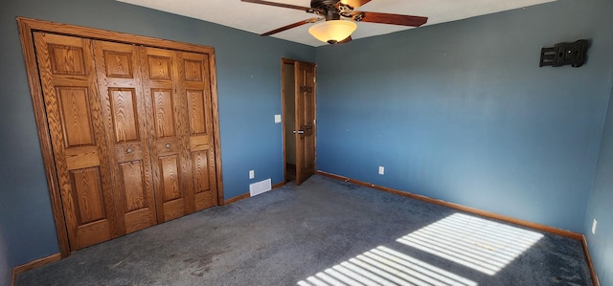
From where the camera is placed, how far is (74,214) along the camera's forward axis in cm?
233

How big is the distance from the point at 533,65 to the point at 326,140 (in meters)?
2.94

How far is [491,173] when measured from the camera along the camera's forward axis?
9.73 ft

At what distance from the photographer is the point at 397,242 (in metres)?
2.51

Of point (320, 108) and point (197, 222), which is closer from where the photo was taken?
point (197, 222)

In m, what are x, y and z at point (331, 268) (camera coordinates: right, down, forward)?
(0.21, 1.06, 2.13)

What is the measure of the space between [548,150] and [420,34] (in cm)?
194

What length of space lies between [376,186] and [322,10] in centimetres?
295

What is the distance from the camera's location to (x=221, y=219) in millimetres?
3016

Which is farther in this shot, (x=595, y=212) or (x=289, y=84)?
(x=289, y=84)

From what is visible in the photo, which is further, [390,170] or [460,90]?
[390,170]

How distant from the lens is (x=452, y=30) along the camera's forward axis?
3.04 meters

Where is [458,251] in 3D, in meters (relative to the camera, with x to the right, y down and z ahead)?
(1.42, 1.01, 2.35)

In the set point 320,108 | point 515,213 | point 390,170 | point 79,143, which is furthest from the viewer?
point 320,108

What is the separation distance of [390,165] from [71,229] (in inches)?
149

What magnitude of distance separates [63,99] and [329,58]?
137 inches

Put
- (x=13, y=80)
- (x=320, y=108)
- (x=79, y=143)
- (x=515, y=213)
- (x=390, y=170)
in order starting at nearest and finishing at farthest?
(x=13, y=80)
(x=79, y=143)
(x=515, y=213)
(x=390, y=170)
(x=320, y=108)

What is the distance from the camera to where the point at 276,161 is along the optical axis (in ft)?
13.4

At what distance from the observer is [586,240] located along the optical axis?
7.74 ft

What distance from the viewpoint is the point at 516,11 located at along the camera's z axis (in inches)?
103

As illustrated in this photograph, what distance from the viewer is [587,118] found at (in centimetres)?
239

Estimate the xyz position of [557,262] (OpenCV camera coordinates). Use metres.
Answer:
(2.16, 1.03, 2.17)

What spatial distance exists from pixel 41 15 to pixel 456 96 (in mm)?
4171
